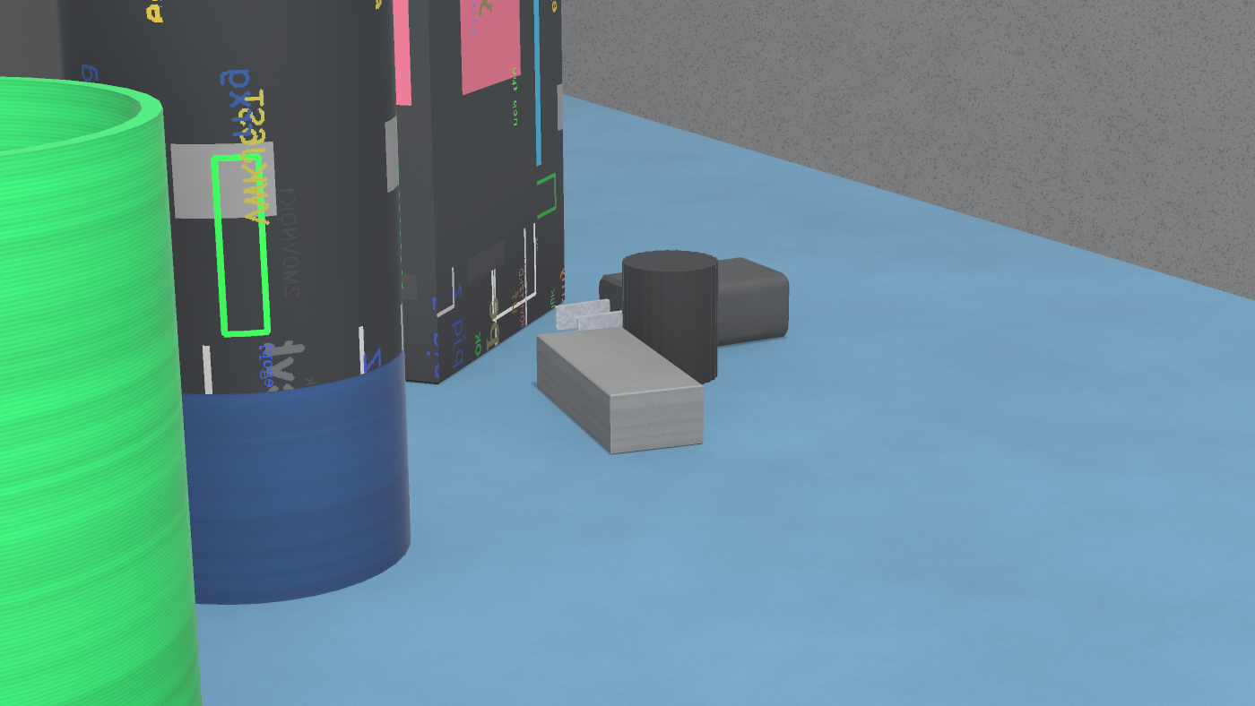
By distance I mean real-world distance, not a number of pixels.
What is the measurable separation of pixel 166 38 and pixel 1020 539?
18.8 cm

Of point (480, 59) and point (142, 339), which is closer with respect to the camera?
point (142, 339)

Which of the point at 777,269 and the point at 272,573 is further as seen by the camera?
the point at 777,269

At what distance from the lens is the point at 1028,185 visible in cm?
289.1

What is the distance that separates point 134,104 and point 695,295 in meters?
0.209

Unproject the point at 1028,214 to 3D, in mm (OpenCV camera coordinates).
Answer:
(570, -197, 2901)

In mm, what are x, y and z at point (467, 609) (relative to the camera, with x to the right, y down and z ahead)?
(-29, 46, 369)

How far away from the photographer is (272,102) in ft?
1.145

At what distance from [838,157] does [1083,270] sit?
242.6cm

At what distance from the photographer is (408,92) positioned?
0.487 metres

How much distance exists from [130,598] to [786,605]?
0.126 metres

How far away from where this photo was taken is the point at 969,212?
294.5cm

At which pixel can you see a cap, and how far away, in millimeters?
(674, 307), 497 millimeters

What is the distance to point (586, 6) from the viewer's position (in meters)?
3.179

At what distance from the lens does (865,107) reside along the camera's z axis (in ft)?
9.798

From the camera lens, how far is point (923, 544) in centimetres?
39.9

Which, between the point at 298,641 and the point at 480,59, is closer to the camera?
the point at 298,641

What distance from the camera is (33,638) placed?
0.922ft
